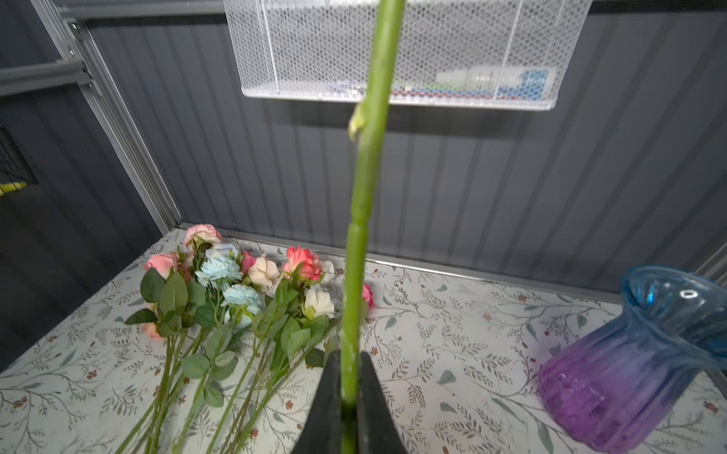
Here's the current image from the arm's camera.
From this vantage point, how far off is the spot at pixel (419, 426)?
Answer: 35.2 centimeters
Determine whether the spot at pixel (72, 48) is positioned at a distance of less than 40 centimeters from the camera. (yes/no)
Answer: No
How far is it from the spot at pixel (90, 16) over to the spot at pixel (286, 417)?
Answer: 72.5 centimeters
